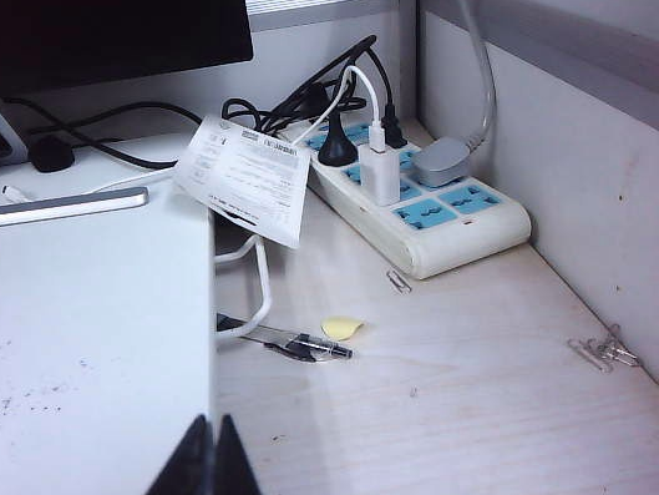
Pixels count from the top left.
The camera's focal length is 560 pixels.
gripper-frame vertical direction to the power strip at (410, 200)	down
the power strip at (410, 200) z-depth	0.434 m
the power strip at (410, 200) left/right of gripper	right
